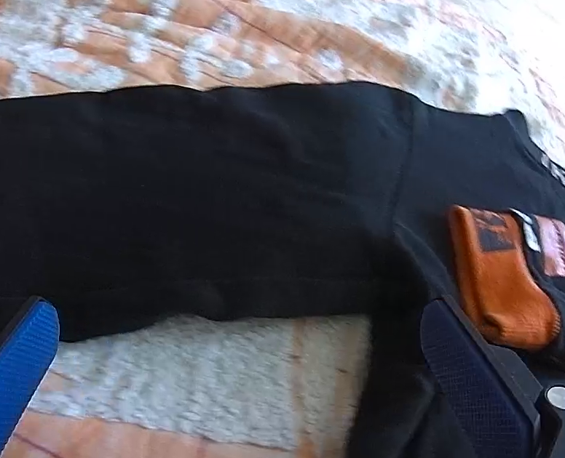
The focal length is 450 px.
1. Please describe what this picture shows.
A black garment with an extended sleeve lies on an orange-and-white patterned textile surface, with a folded orange and dark fabric item resting on it and the gripper's fingers visible at the lower edges.
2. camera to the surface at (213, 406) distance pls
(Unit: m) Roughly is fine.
0.16m.
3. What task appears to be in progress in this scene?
The gripper appears to be handling or arranging clothing, possibly in order to fold it.
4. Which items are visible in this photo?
A black garment, a folded orange and dark fabric item, an orange-and-white patterned textile surface, and two blue-padded gripper fingers are visible.
